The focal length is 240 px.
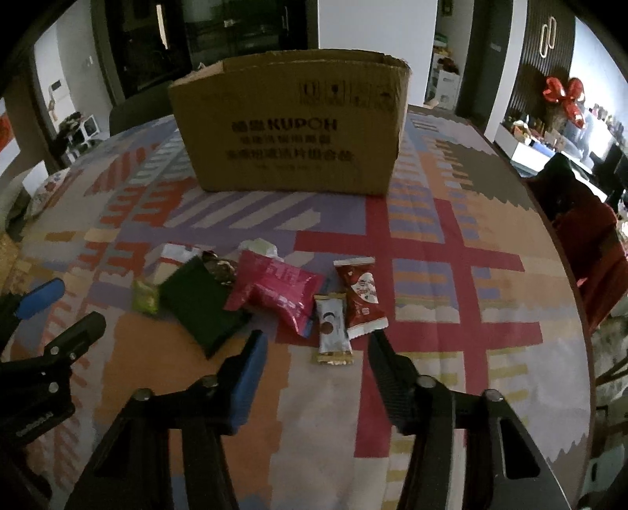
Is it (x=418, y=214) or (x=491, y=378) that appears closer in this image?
(x=491, y=378)

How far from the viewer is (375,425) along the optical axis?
5.59 inches

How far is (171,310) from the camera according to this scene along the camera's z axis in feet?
0.616

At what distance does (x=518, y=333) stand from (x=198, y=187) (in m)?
0.419

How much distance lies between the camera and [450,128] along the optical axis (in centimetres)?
41.8

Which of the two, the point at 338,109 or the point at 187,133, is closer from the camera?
the point at 338,109

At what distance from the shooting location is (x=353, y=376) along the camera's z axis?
163 mm

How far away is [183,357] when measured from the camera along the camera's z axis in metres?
0.169

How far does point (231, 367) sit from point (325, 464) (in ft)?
0.372

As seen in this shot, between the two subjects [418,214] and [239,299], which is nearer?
[239,299]

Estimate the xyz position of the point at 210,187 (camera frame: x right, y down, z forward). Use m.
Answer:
(-0.135, -0.105, 0.272)

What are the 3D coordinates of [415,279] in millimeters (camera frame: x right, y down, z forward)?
(88, 8, 206)

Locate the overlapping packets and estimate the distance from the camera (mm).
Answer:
[275, 290], 172 mm

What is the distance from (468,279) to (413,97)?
1.362m

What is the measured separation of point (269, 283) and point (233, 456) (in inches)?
5.34

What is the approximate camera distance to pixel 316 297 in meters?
0.194

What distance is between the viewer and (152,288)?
0.610 feet

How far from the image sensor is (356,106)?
0.173 meters
